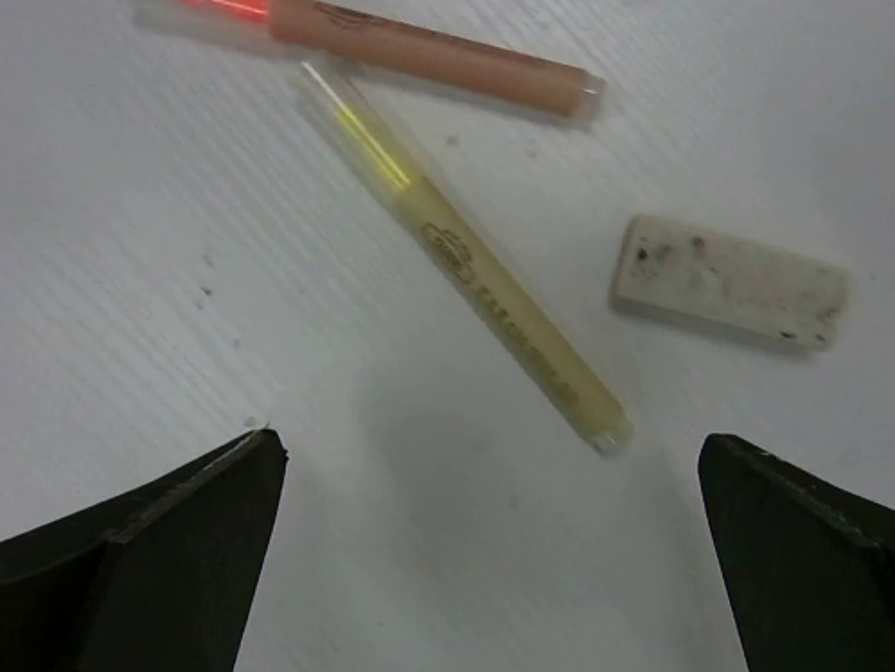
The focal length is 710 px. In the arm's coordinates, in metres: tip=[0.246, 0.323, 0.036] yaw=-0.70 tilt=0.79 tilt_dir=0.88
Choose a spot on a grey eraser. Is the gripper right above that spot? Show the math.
Grey eraser: pixel (682, 270)
Where the gripper would land: (490, 422)
Offset right in the image ~ 0.046 m
Offset up in the image ~ 0.037 m
Image right, in the arm's axes = (cos(yaw), sin(yaw)) = (cos(-0.70), sin(-0.70)) = (0.765, -0.644)
Image up, in the arm's axes = (-sin(yaw), cos(yaw)) = (0.644, 0.765)
Move = offset right * image right + offset up * image up = 0.046 * (0.765, -0.644) + 0.037 * (0.644, 0.765) = (0.059, -0.001) m
New position = tip + move = (0.246, 0.323) + (0.059, -0.001) = (0.305, 0.322) m
Length of the move = sqrt(0.059**2 + (-0.001)**2) = 0.059 m
Lined up (within 0.02 m)? 0.059 >= 0.02, so no
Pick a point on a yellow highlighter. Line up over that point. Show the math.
Yellow highlighter: pixel (338, 108)
Where the gripper would land: (490, 422)
Offset right in the image ~ -0.036 m
Offset up in the image ~ 0.078 m
Image right, in the arm's axes = (cos(yaw), sin(yaw)) = (cos(-0.70), sin(-0.70)) = (0.765, -0.644)
Image up, in the arm's axes = (-sin(yaw), cos(yaw)) = (0.644, 0.765)
Move = offset right * image right + offset up * image up = -0.036 * (0.765, -0.644) + 0.078 * (0.644, 0.765) = (0.023, 0.083) m
New position = tip + move = (0.246, 0.323) + (0.023, 0.083) = (0.269, 0.406) m
Length of the move = sqrt(0.023**2 + 0.083**2) = 0.086 m
Lined up already (within 0.02 m)? 0.086 >= 0.02, so no
